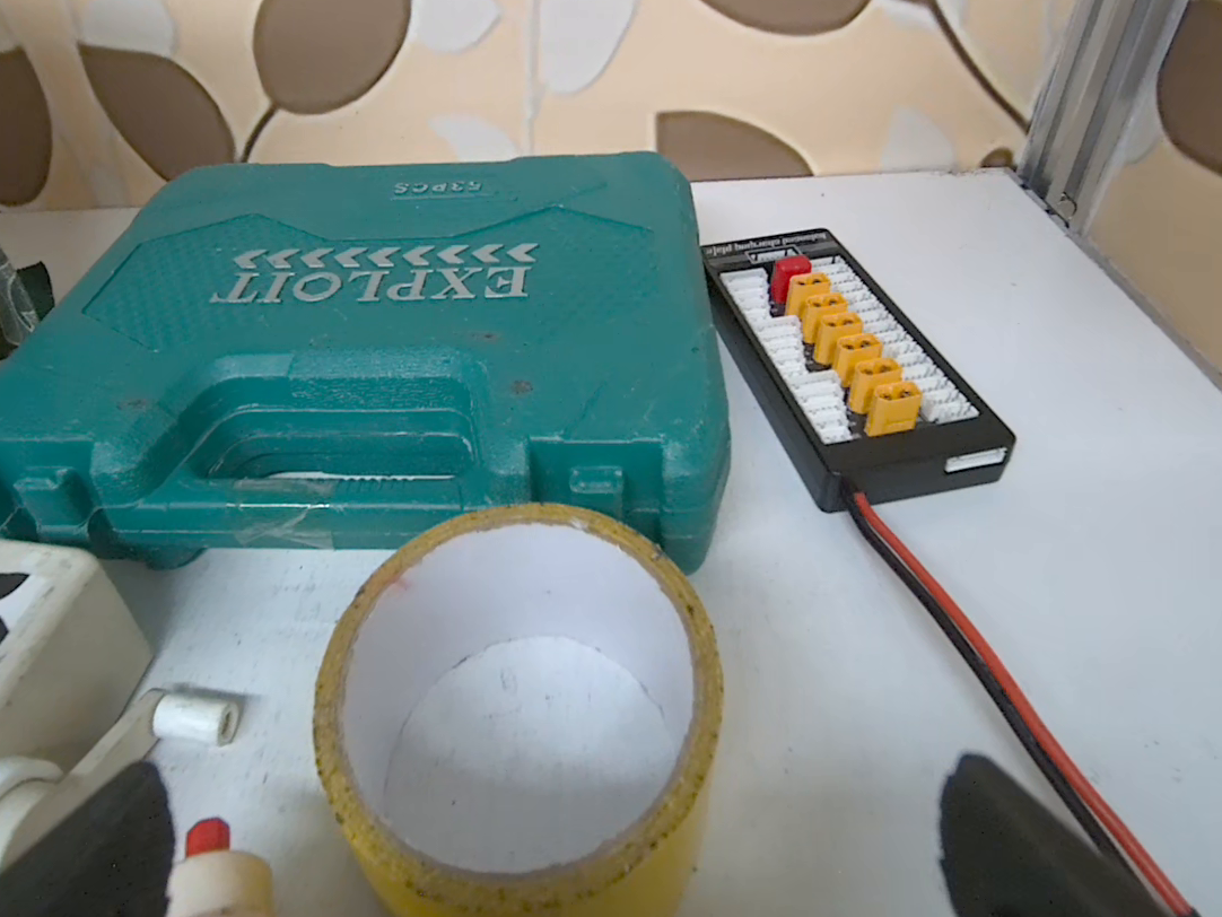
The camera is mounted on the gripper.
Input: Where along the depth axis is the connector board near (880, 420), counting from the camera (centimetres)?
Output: 26.6 centimetres
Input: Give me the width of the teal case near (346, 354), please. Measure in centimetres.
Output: 23.4 centimetres
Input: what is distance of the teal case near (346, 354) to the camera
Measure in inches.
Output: 9.8 inches
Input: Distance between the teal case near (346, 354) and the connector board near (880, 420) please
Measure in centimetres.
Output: 18.5 centimetres
